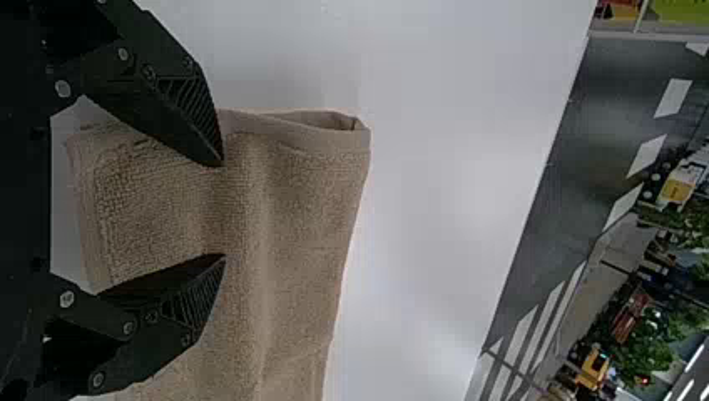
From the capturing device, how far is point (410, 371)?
0.51 meters

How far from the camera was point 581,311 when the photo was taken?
23.812 feet

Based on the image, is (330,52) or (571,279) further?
(571,279)

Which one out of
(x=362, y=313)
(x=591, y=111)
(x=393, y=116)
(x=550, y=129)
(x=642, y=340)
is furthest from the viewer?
(x=642, y=340)

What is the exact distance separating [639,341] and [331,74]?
39.941 feet

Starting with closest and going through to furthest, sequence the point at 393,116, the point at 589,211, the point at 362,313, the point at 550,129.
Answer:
1. the point at 393,116
2. the point at 362,313
3. the point at 550,129
4. the point at 589,211

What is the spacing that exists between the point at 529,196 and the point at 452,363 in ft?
1.01

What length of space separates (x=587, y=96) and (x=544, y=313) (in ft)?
11.17

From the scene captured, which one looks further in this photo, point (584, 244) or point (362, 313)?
point (584, 244)

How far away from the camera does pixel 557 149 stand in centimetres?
304.7

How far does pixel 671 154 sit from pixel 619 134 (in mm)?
5303

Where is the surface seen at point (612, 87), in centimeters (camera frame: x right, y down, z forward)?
(244.5, -105.5, 339.6)

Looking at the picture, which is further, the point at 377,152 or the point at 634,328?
the point at 634,328

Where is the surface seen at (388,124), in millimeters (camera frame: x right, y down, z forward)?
(28, -61, 295)

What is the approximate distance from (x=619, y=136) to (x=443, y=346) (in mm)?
4886

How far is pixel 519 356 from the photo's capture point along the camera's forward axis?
515.5 cm

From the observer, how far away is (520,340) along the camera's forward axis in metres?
4.87

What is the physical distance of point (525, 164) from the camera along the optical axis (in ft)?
1.60

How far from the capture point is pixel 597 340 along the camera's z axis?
9359mm

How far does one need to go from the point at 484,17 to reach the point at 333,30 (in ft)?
0.52

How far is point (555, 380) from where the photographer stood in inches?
312.57

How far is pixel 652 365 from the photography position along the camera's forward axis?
8.79m

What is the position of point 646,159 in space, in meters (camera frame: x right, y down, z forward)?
(4.972, -0.672, 6.110)
